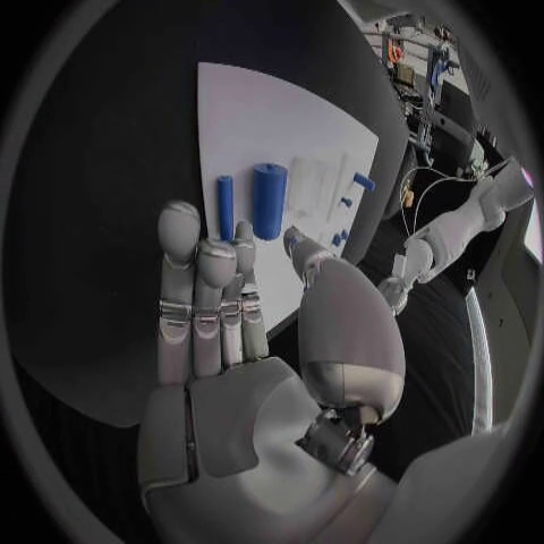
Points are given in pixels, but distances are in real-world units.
Input: How far from the point at <244, 197> is the point at <278, 187>?
Output: 4.1 cm
Input: Work out how far the point at <358, 189> is from the camera's viewpoint.
Output: 29.6 cm
Input: Compute the depth of the point at <249, 155> in camera coordinates.
Output: 13.0 cm
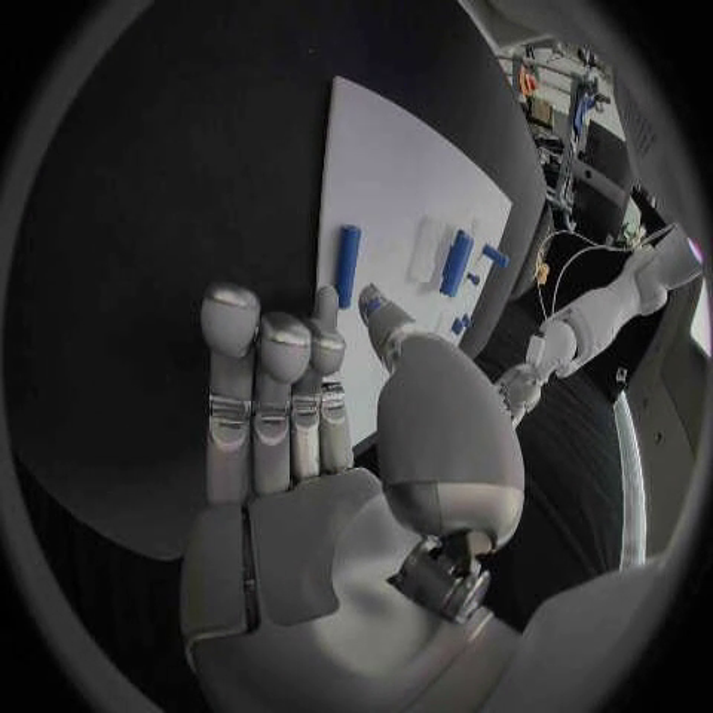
Input: How far from the point at <329, 242> is the point at <441, 144>?
Output: 13.4 cm
Input: Work out how far the point at <187, 297> is from the camera's viewpoint.
Output: 10.2 cm
Input: Compute the depth of the point at <225, 434> in camera coordinates.
Output: 7.1 cm
